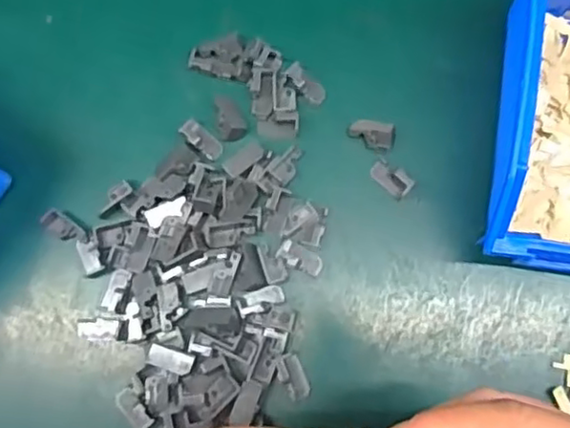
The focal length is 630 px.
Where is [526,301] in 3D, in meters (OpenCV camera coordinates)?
(0.115, 0.042, 0.297)

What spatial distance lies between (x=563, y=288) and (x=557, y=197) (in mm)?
43

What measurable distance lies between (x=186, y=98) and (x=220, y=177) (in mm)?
48

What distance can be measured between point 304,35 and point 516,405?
21.2 cm

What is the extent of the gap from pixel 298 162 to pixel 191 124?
0.186 feet

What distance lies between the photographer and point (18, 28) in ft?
1.104

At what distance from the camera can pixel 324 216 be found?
1.000 ft

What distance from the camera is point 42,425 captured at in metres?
0.302

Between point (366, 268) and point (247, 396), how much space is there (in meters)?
0.081

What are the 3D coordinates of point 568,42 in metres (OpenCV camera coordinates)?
(0.142, -0.086, 0.312)

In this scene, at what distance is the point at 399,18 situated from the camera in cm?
32.5

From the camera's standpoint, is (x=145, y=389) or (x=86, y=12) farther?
(x=86, y=12)

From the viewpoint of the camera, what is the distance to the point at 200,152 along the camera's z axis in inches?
12.32

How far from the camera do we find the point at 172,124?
1.050 ft

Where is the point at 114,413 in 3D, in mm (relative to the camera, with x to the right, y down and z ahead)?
(-79, 92, 297)

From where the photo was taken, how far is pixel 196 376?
0.291m

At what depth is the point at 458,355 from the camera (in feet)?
0.968

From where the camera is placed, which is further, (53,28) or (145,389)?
(53,28)

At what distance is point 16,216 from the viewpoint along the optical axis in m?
0.317
